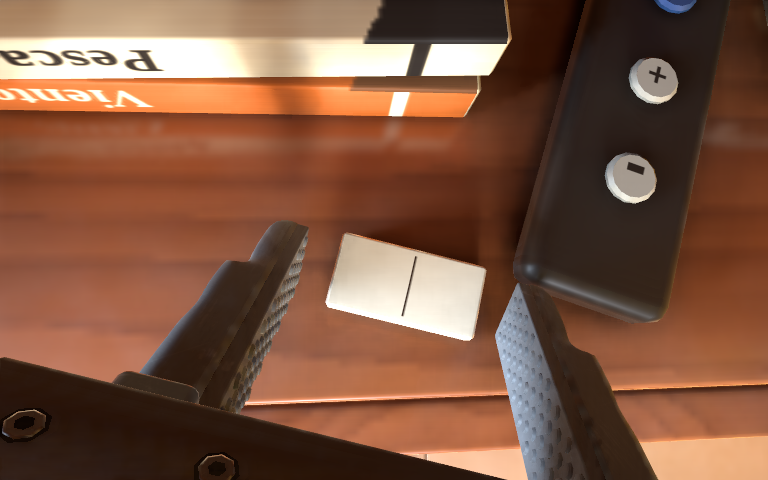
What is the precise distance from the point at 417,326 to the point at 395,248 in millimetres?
24

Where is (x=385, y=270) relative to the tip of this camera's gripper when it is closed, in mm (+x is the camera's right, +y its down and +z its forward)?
(-6, -3, 4)

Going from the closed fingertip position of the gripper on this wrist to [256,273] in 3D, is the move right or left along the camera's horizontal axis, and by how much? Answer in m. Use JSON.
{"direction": "left", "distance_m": 0.035}

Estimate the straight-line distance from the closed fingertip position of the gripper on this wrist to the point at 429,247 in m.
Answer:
0.021

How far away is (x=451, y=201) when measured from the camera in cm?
17.2

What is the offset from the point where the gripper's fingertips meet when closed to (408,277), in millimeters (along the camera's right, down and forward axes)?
(1, -1, 4)

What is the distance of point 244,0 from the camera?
135 millimetres

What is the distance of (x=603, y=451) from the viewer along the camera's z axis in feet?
0.302

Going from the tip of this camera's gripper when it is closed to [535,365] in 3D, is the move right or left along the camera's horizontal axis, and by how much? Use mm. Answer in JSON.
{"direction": "right", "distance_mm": 29}

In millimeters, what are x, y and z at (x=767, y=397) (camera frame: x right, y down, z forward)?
(140, 57, 187)

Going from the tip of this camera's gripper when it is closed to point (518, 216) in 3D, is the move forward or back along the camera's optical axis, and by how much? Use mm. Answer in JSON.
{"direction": "forward", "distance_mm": 21}

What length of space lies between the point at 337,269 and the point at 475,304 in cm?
4.3

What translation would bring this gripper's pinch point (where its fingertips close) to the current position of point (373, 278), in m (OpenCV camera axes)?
(-0.010, -0.001, 0.003)

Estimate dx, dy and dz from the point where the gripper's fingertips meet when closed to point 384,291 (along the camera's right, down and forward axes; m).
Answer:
(-0.006, 0.003, 0.002)

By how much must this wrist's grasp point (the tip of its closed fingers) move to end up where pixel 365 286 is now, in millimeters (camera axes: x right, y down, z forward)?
(-12, 1, 2)

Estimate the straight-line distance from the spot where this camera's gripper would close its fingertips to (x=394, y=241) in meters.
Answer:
0.019

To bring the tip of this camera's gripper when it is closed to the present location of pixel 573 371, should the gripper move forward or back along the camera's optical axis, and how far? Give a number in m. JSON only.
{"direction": "back", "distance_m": 0.039}

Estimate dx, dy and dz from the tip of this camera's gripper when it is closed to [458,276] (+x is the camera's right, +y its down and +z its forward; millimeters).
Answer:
(17, -1, 5)

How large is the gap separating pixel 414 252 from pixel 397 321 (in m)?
0.022

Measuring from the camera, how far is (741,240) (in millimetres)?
179
